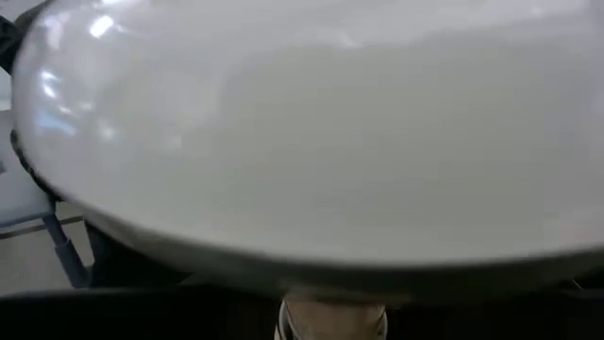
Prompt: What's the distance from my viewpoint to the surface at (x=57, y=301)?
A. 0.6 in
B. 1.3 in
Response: B. 1.3 in

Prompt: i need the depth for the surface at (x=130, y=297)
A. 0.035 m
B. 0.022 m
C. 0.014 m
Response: A. 0.035 m

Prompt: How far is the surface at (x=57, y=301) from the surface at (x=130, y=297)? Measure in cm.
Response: 0.8 cm.

